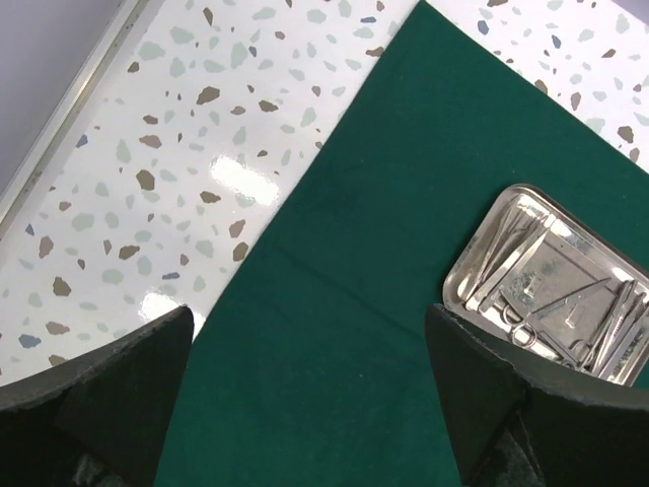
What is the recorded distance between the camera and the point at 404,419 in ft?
1.336

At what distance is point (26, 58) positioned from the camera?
1.128ft

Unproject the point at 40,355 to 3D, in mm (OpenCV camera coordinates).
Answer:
(-273, 102, 366)

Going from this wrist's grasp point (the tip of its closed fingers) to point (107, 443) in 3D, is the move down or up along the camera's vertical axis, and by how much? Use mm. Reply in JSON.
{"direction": "down", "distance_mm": 21}

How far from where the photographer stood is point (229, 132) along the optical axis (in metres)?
0.389

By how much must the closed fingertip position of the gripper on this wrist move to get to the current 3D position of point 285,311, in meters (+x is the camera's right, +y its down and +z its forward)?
(-0.037, 0.040, 0.244)

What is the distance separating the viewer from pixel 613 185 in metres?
0.440

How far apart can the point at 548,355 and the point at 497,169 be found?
0.687 feet

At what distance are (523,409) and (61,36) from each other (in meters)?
0.462

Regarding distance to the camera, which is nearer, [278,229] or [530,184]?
[278,229]

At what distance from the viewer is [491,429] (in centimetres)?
9.1

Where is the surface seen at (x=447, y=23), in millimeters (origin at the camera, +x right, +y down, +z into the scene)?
(124, -237, 416)

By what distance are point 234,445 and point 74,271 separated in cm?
22.8

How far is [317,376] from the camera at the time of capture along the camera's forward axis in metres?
0.396

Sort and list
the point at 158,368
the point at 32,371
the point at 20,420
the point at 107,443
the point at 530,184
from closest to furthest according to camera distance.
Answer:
the point at 20,420 → the point at 107,443 → the point at 158,368 → the point at 32,371 → the point at 530,184

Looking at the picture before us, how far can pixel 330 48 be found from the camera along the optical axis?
40.2 centimetres

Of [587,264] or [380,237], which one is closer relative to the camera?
[380,237]

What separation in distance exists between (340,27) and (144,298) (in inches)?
13.17

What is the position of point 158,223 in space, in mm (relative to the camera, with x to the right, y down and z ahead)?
(-167, -22, 381)

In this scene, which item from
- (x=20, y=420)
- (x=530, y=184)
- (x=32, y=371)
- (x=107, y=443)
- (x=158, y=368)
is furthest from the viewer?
(x=530, y=184)

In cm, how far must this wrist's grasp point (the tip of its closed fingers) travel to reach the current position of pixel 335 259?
25.0

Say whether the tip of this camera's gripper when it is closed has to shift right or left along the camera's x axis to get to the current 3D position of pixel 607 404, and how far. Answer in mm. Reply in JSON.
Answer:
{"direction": "right", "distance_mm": 47}

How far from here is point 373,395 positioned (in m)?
0.403

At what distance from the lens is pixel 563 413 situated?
0.064 meters

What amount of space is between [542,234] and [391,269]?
0.172 m

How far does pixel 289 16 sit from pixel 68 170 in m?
0.263

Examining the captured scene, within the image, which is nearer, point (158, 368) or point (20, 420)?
point (20, 420)
